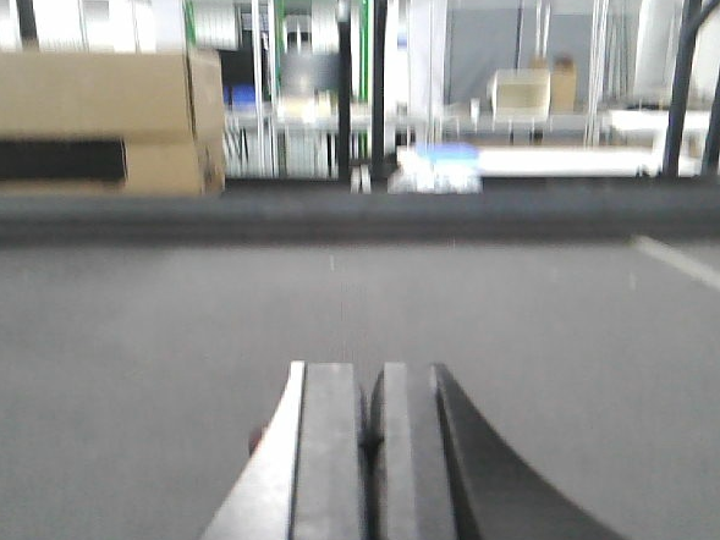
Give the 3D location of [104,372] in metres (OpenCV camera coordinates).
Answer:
(-0.226, 0.090, 0.548)

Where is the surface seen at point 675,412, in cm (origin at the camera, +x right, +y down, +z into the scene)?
(23.8, 10.7, 46.4)

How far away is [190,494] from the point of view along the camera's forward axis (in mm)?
387

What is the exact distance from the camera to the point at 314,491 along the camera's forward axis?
8.5cm

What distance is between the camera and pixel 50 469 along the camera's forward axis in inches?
16.24

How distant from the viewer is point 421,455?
0.09m

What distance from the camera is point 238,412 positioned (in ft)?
1.57

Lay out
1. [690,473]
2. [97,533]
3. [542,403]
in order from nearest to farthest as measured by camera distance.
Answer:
1. [97,533]
2. [690,473]
3. [542,403]

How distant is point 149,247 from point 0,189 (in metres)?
0.22

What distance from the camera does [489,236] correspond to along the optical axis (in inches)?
38.61

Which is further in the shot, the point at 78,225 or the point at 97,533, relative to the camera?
the point at 78,225

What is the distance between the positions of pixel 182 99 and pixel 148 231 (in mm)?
234

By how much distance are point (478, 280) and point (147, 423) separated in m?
0.45

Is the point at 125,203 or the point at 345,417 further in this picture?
the point at 125,203

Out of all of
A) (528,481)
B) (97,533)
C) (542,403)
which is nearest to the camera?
(528,481)

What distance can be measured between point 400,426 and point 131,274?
0.79 m

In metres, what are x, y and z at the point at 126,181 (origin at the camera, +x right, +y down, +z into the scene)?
(-0.347, -0.132, 0.906)

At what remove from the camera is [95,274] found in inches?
32.41

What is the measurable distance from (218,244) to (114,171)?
187mm

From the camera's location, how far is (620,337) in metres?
0.59

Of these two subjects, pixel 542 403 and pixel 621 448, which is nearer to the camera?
pixel 621 448

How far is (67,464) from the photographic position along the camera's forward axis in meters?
0.42
